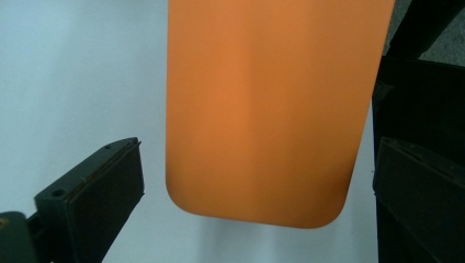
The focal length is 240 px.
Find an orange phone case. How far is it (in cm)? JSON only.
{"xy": [273, 59], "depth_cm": 7.3}
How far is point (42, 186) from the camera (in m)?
0.176
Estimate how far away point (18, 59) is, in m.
0.212
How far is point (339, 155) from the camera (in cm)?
8.6
